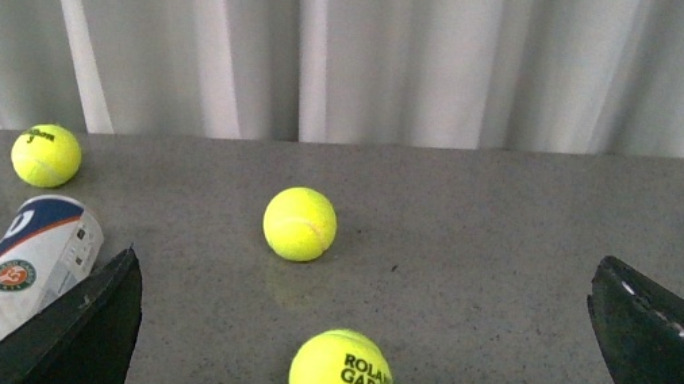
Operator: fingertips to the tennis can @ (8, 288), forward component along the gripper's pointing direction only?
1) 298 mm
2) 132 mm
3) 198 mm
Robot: 3)
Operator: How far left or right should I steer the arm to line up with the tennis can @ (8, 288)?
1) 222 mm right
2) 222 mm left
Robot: 2)
